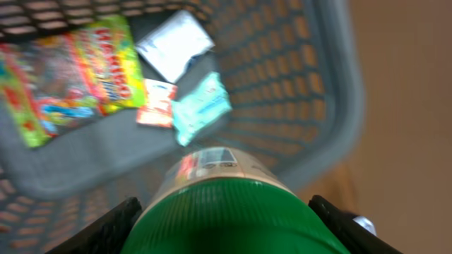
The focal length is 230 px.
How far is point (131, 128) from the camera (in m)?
0.374
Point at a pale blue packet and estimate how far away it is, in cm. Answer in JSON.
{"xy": [205, 105], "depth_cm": 40.2}
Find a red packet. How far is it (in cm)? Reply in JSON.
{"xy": [154, 115], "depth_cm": 36.8}
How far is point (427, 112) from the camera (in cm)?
46.9
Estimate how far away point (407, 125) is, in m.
0.511
